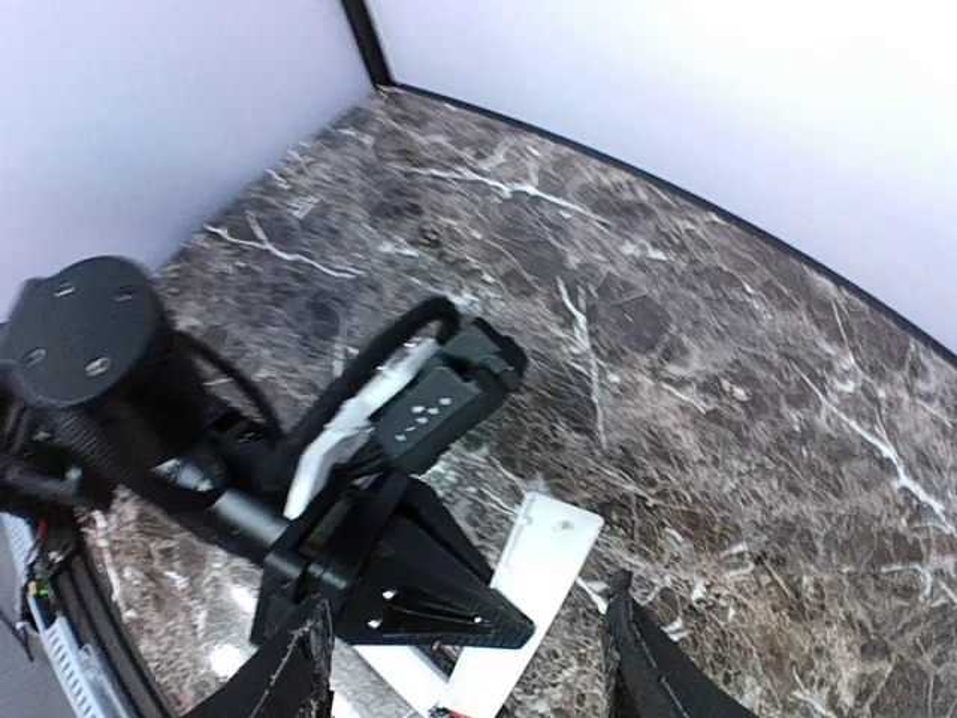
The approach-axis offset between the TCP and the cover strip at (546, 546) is 0.075 metres.
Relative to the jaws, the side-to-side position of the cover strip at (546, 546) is 0.031 metres to the right.
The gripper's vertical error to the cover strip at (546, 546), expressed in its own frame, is 0.057 metres down.
